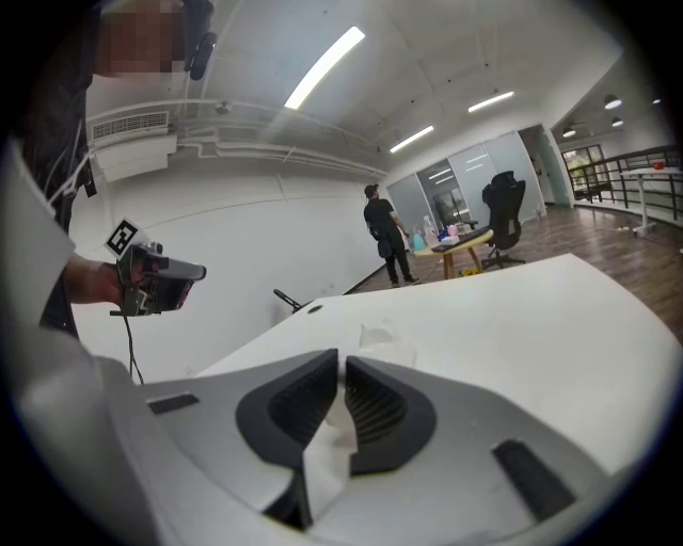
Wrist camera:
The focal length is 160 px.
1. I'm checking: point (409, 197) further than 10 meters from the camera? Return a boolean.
False
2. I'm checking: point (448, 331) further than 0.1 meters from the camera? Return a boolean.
True
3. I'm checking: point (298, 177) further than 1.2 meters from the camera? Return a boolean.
True
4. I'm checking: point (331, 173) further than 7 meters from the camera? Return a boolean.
False
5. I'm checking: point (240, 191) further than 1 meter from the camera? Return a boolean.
True
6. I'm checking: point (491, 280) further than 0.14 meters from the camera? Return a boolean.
True
